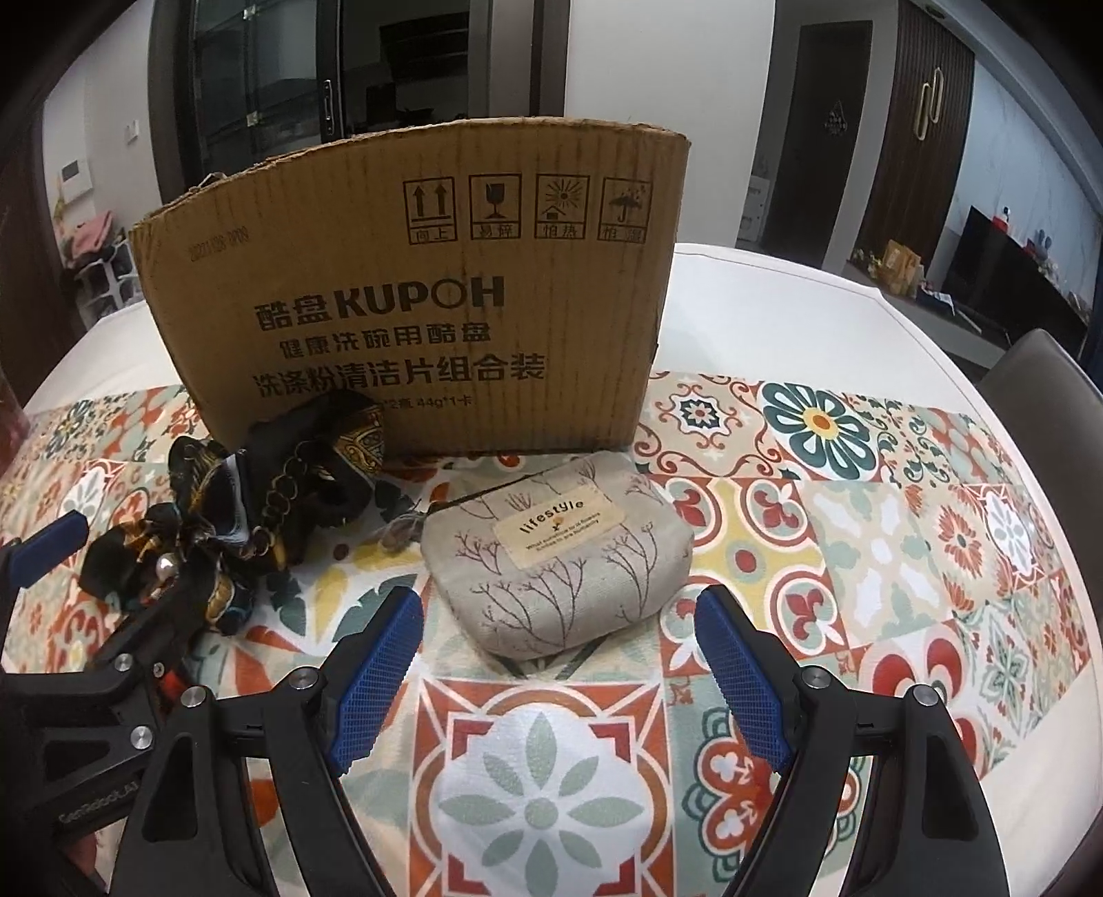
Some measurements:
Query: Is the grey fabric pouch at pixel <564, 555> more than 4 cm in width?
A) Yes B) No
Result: A) Yes
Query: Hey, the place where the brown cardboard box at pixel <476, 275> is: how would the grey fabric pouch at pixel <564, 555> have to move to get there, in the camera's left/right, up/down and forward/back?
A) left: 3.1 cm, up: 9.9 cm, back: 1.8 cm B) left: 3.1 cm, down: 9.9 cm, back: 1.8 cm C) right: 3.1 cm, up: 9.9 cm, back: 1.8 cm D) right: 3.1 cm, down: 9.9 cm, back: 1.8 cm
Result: A) left: 3.1 cm, up: 9.9 cm, back: 1.8 cm
